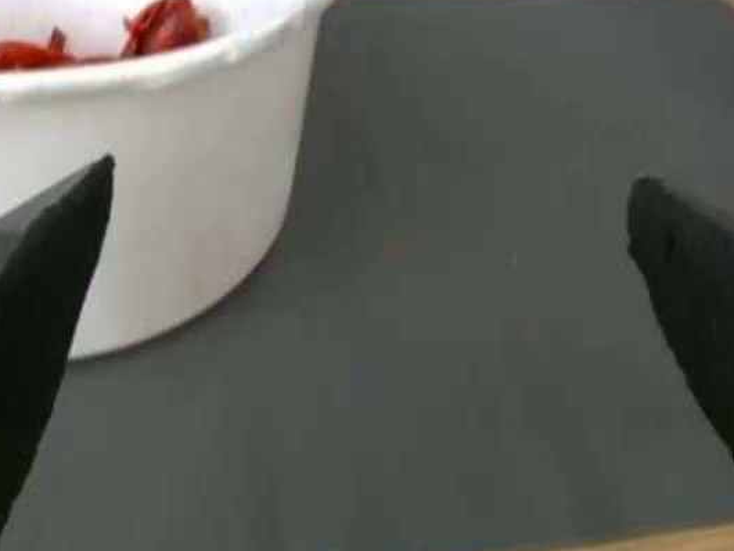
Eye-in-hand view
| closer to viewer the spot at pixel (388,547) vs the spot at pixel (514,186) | The spot at pixel (388,547) |
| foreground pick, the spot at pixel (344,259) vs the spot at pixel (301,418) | The spot at pixel (301,418) |
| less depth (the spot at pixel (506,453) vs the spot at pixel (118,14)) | The spot at pixel (506,453) |
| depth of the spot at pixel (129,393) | 23.2 cm |
